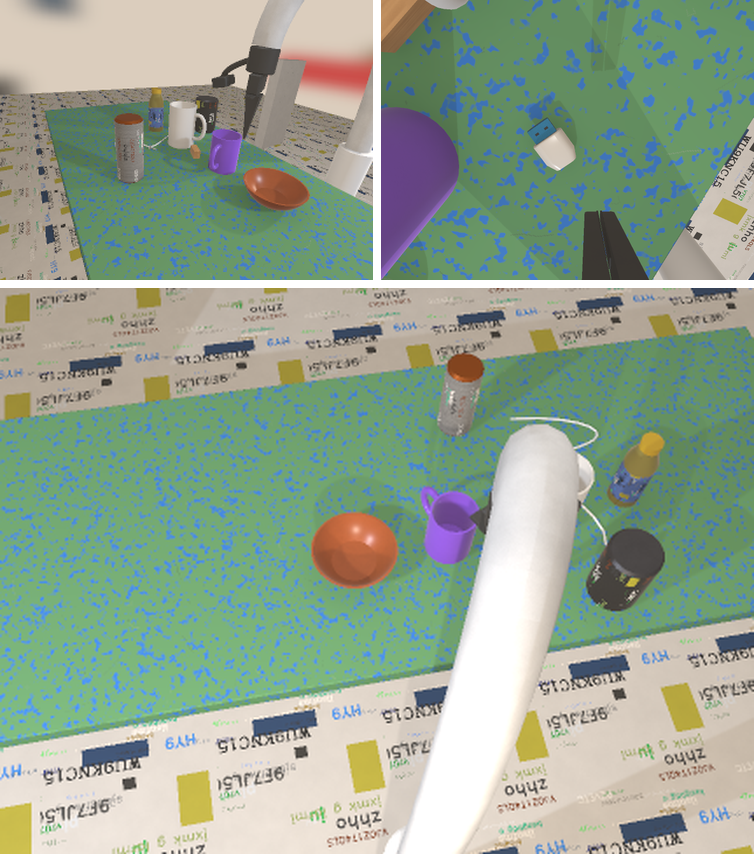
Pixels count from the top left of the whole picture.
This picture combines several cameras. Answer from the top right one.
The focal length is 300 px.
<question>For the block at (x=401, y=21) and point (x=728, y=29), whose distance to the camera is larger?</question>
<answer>point (x=728, y=29)</answer>
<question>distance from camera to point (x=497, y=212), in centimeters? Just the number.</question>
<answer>18.7</answer>
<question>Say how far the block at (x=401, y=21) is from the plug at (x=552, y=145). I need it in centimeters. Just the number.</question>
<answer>9.5</answer>
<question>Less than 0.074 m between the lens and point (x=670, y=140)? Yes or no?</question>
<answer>no</answer>
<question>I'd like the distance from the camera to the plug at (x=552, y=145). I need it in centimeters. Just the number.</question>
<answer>16.7</answer>
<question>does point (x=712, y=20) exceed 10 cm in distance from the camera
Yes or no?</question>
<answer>yes</answer>
